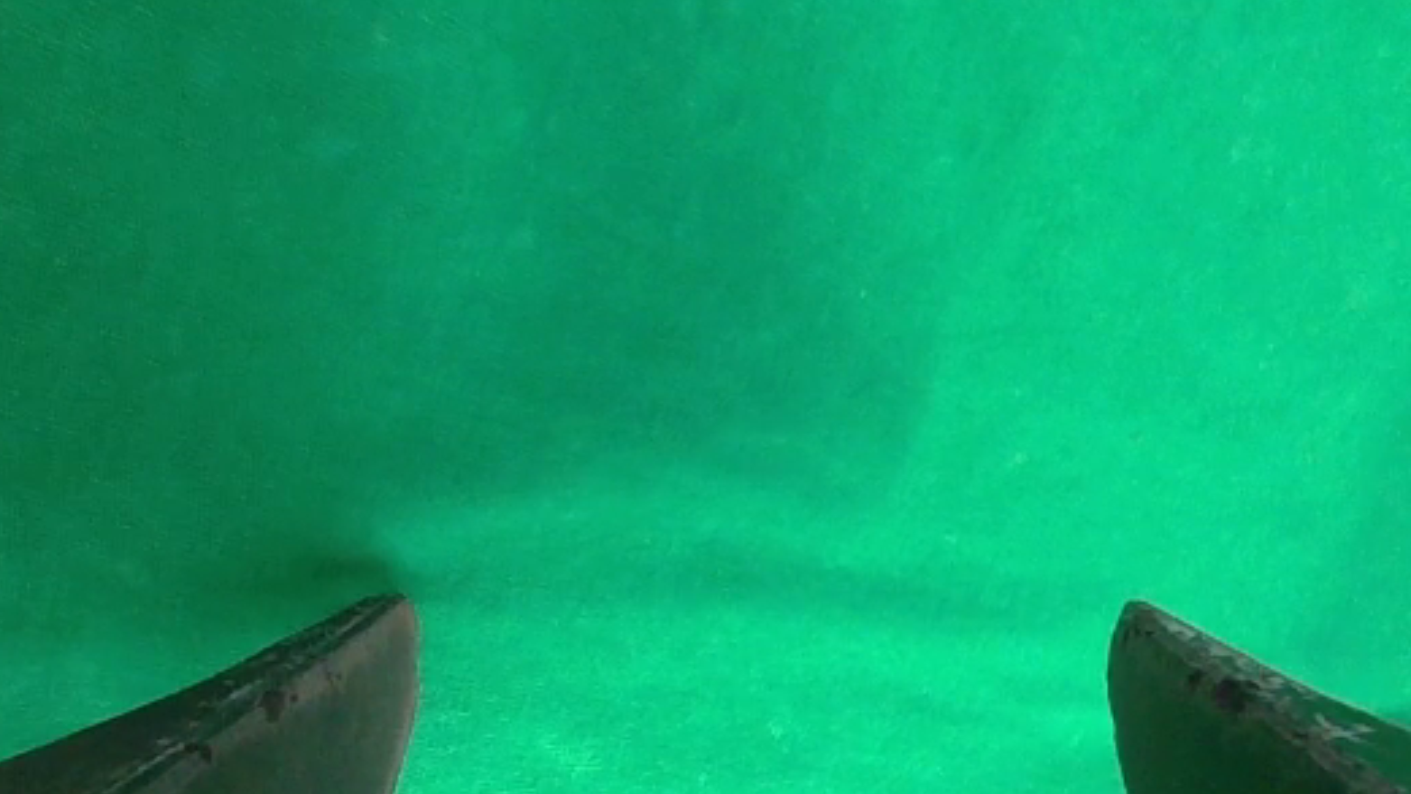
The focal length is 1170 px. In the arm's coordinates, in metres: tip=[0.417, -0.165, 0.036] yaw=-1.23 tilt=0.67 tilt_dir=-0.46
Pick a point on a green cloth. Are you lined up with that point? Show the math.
Green cloth: at (781, 247)
Spot straight below the gripper: (674, 549)
Offset right in the picture ~ 0.016 m
Offset up in the picture ~ 0.042 m
Picture right, in the arm's axes = (cos(yaw), sin(yaw)) = (cos(-1.23), sin(-1.23)) = (0.334, -0.942)
Picture up, in the arm's axes = (-sin(yaw), cos(yaw)) = (0.942, 0.334)
Move = offset right * picture right + offset up * picture up = 0.016 * (0.334, -0.942) + 0.042 * (0.942, 0.334) = (0.045, -0.001) m
Goal = tip + move = (0.417, -0.165) + (0.045, -0.001) = (0.462, -0.166) m
Distance to move = sqrt(0.045**2 + (-0.001)**2) = 0.045 m
Lined up (within 0.02 m)? 0.045 >= 0.02, so no
